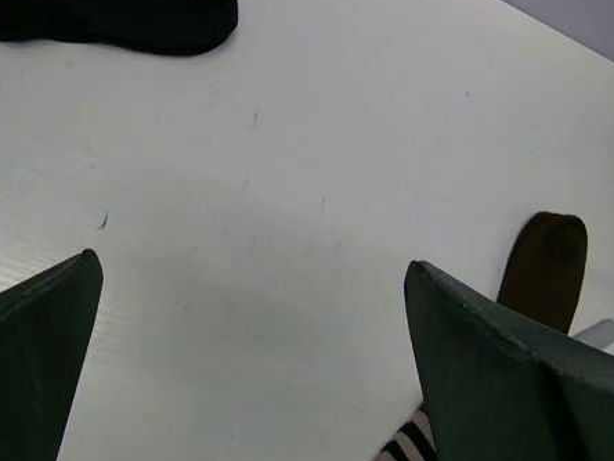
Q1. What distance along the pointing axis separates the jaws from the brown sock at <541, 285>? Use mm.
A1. 168 mm

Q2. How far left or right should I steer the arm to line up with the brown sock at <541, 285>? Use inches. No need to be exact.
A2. right: 9 in

